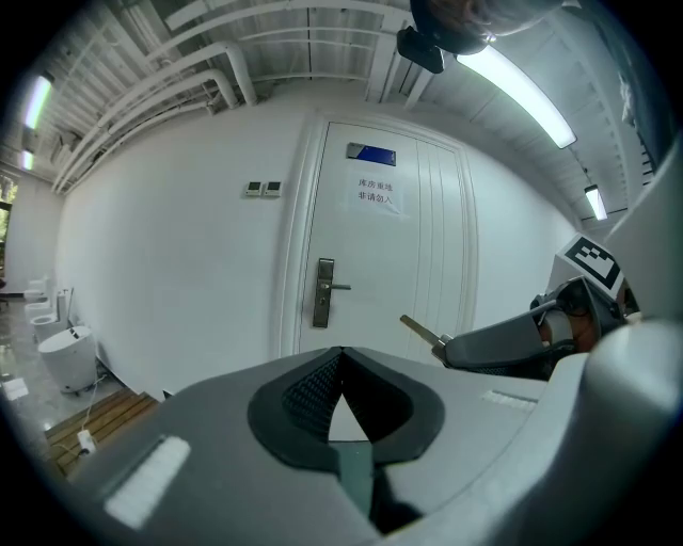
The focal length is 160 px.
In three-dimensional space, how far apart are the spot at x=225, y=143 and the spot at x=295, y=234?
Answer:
0.799 m
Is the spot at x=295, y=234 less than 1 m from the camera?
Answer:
Yes
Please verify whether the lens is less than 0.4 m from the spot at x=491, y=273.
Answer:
No
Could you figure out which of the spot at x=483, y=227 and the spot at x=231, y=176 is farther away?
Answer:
The spot at x=483, y=227
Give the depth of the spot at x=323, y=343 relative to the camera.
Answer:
0.741 m
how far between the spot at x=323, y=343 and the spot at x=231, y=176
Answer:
1.024 m
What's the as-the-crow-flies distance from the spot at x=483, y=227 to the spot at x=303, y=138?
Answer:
1.233 m
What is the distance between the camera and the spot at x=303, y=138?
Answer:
0.752 m
